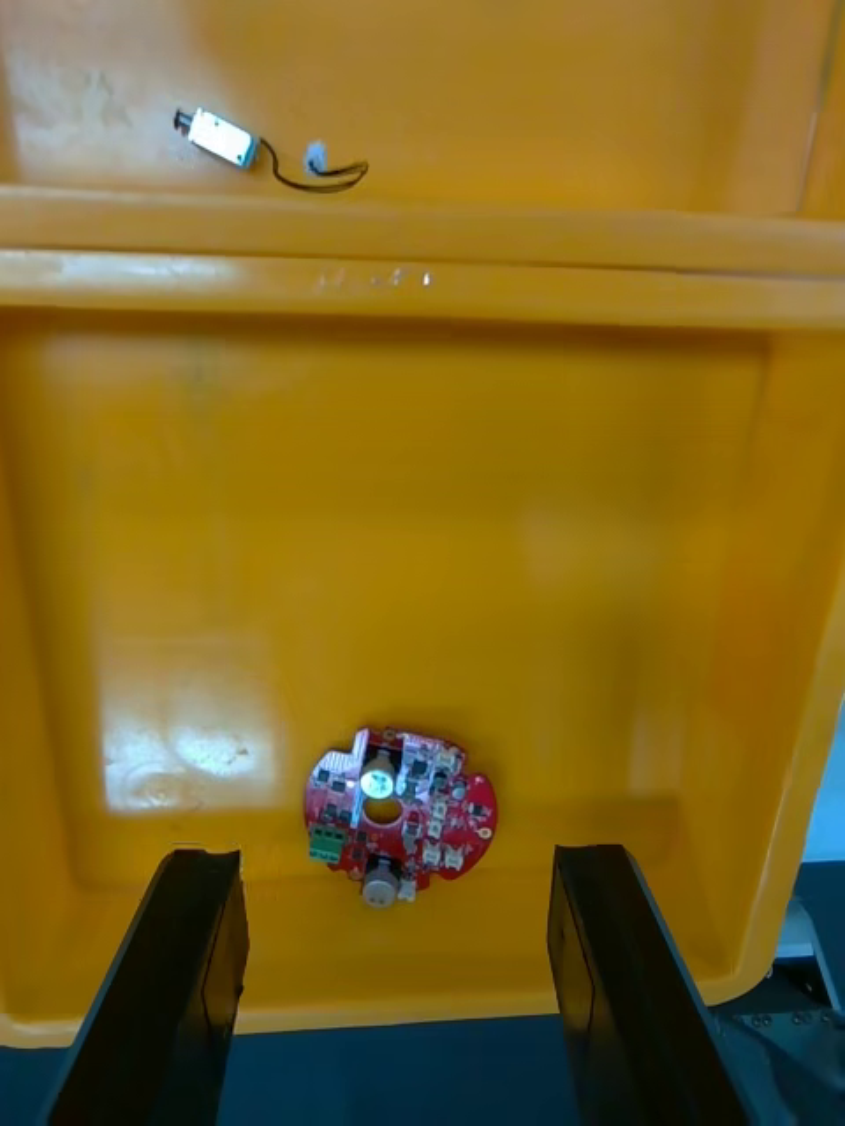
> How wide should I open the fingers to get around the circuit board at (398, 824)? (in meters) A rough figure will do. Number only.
0.08
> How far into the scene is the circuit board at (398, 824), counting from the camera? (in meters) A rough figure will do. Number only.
0.33
